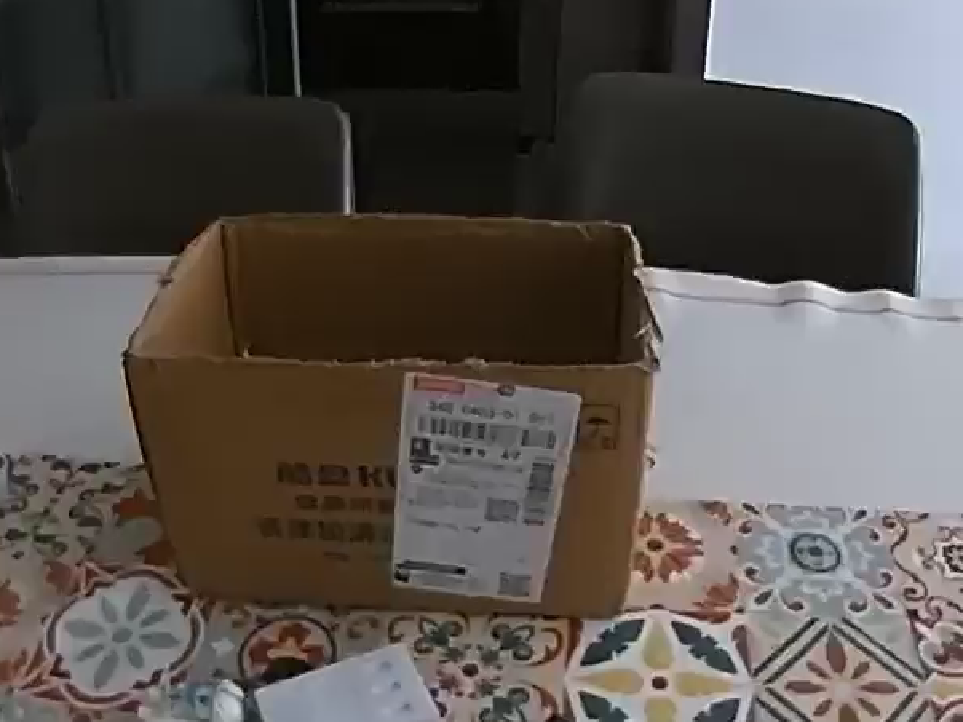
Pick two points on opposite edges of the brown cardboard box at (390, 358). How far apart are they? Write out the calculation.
Actual size: about 20.9 cm
Edge pixels: (381, 605), (396, 217)
Size in pixels = sqrt((396 - 381)^2 + (605 - 217)^2) = 388 px
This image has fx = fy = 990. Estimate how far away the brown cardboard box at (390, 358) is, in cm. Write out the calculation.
Distance from the camera = focal length * actual size / size in pixels = 990 * 20.9 / 388 = 53.3 cm
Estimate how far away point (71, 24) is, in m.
1.571
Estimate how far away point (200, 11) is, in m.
1.567
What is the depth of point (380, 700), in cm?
43.2
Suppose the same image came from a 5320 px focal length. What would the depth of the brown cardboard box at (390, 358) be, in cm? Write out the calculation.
Distance from the camera = focal length * actual size / size in pixels = 5320 * 20.9 / 388 = 286.6 cm
